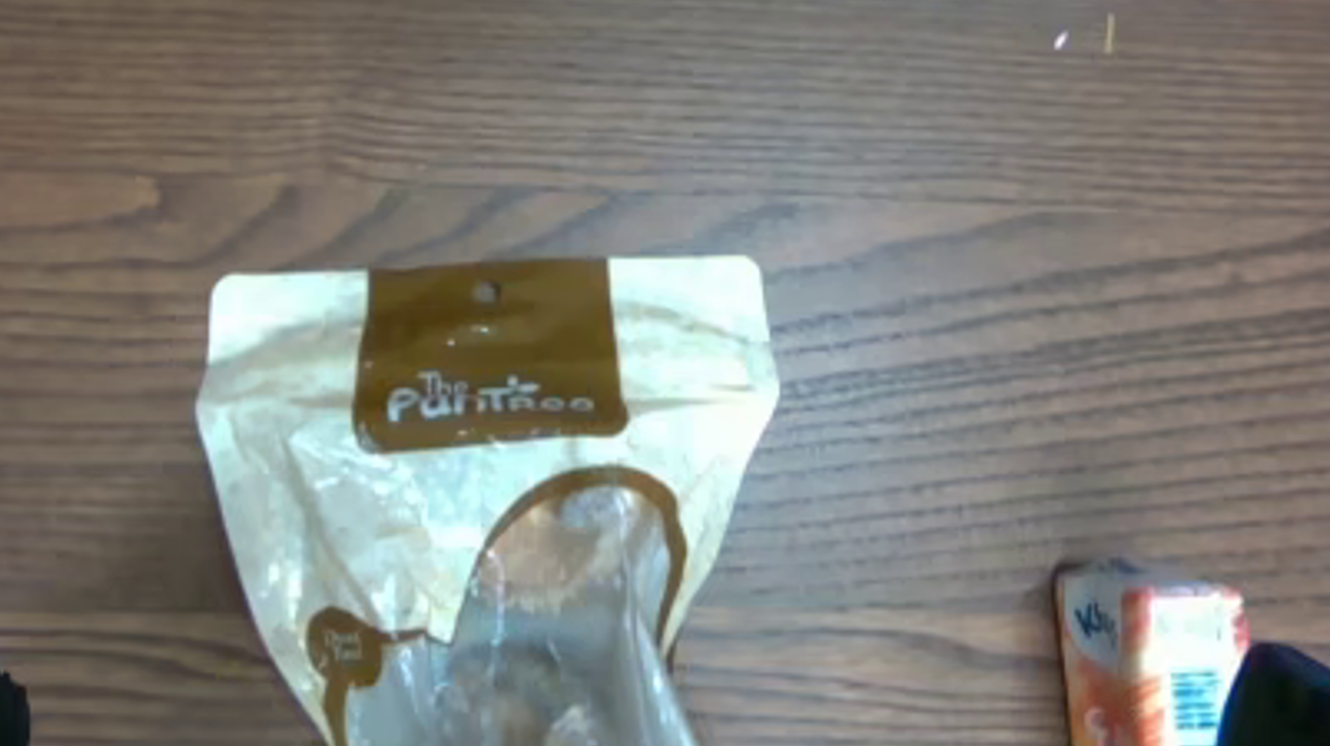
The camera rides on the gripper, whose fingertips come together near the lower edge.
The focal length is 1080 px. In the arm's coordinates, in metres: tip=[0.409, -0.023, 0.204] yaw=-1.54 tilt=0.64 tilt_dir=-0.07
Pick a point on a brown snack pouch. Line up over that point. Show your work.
Brown snack pouch: at (479, 426)
Spot straight below the gripper: (528, 588)
Gap right in the image: about -0.014 m
Gap up in the image: about 0.040 m
Image right, in the arm's axes = (cos(yaw), sin(yaw)) = (cos(-1.54), sin(-1.54)) = (0.031, -1.000)
Image up, in the arm's axes = (-sin(yaw), cos(yaw)) = (1.000, 0.031)
Move = gap right * image right + gap up * image up = -0.014 * (0.031, -1.000) + 0.040 * (1.000, 0.031) = (0.040, 0.015) m
Goal = tip + move = (0.409, -0.023) + (0.040, 0.015) = (0.449, -0.008) m
Length of the move = sqrt(0.040^2 + 0.015^2) = 0.043 m
Lined up already (within 0.02 m)? 0.043 >= 0.02, so no
